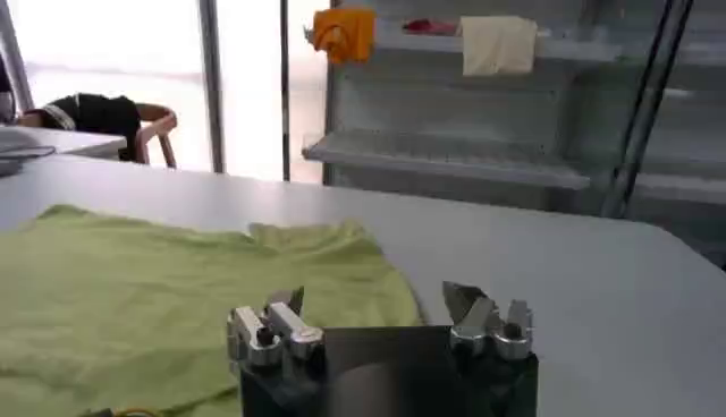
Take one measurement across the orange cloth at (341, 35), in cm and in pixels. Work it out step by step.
Physical span ~ 17.8 cm
Endpoints: (314, 35), (373, 35)
Apparent span = 373 - 314 = 59 px
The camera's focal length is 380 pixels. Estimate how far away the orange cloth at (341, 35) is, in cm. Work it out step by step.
Distance from the camera = focal length * physical span / apparent span = 380 * 17.8 / 59 = 114.6 cm
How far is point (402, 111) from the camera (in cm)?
152.0
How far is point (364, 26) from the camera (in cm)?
109.2
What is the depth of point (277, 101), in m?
1.843
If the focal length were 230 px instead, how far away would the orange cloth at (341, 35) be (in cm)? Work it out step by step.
Distance from the camera = focal length * physical span / apparent span = 230 * 17.8 / 59 = 69.4 cm
